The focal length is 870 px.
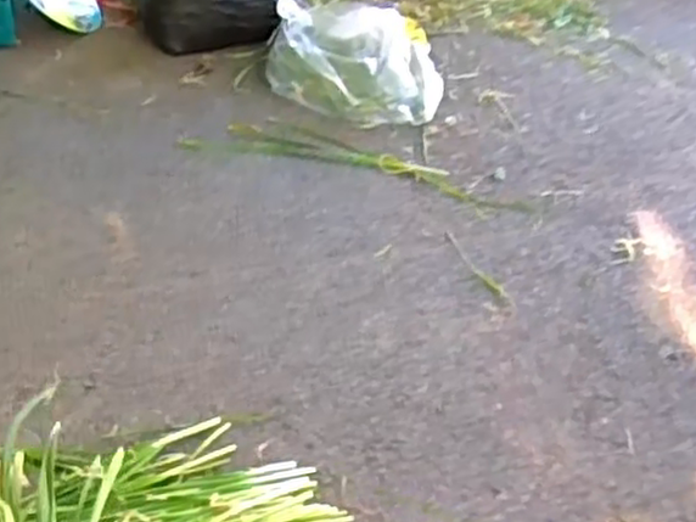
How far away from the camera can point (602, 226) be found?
1.338m

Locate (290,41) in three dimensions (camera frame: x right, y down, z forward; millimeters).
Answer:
(-101, -380, 1508)

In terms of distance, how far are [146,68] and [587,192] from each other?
79.8 cm

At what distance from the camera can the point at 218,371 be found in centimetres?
107.4

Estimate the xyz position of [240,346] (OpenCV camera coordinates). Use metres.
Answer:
(-0.136, 0.108, 1.092)

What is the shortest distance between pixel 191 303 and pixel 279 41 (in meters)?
0.576

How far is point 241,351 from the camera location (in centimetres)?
109.0

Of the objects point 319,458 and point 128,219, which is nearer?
point 319,458

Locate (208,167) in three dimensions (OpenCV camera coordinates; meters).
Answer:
(-0.218, -0.146, 1.350)

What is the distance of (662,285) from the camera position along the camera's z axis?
123.9 centimetres

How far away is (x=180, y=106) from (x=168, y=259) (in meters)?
0.392

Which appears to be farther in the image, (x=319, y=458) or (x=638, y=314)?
(x=638, y=314)

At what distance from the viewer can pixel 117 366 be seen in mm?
1070

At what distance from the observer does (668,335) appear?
1177 millimetres

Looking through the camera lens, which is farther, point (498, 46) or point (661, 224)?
point (498, 46)

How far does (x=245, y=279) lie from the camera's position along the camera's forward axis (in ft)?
3.815

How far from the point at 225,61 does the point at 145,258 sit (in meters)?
0.521

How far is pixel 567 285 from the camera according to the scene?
1.242m

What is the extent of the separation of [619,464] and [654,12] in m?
1.141

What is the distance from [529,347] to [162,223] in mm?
544

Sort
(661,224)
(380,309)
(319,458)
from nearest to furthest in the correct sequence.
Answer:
(319,458) < (380,309) < (661,224)

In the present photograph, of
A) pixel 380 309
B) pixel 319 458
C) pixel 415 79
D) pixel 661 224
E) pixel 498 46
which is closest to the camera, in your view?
pixel 319 458

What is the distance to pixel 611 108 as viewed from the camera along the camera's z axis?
5.171ft
